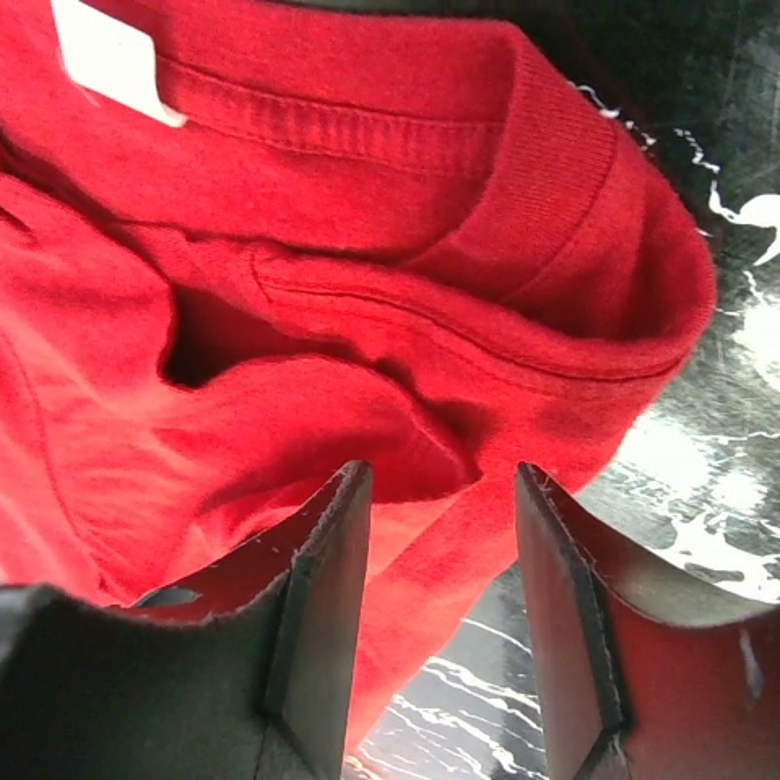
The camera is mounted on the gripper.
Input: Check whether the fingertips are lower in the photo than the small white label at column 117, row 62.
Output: yes
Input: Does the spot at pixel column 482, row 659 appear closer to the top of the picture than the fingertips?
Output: no
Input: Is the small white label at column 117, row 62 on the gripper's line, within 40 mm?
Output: no
